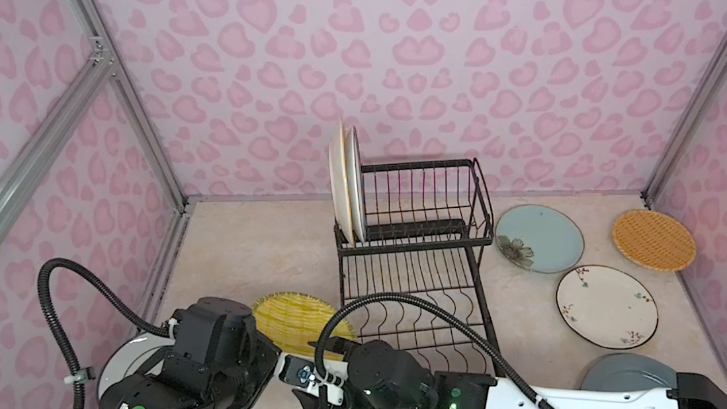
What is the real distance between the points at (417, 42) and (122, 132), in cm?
63.3
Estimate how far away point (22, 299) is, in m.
0.760
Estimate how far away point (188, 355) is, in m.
0.483
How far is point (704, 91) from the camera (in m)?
1.024
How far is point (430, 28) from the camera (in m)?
0.947
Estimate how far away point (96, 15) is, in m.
0.887
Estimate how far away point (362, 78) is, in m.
1.024
